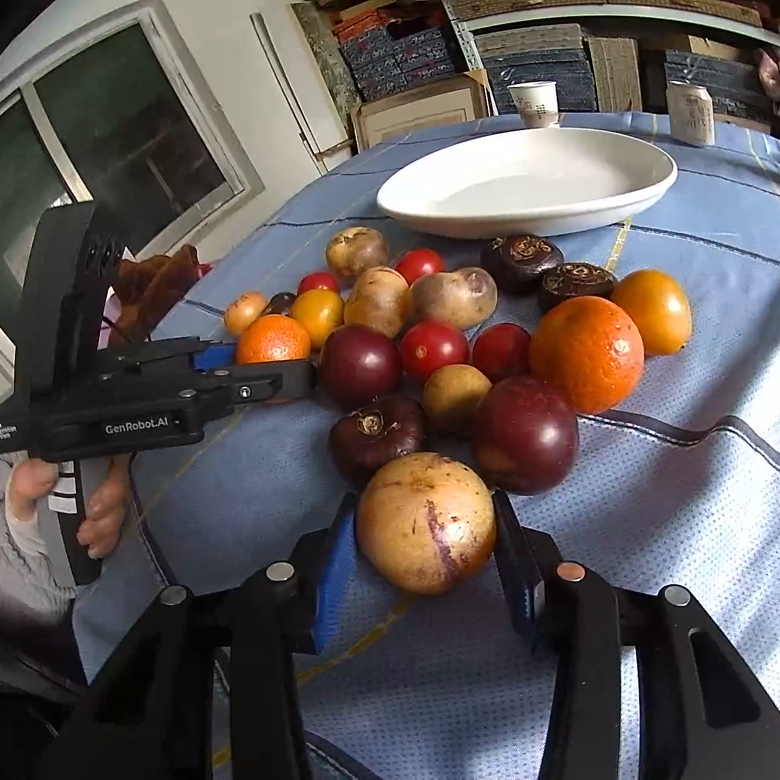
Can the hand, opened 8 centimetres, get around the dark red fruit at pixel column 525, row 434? yes
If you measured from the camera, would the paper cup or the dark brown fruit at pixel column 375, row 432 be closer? the dark brown fruit
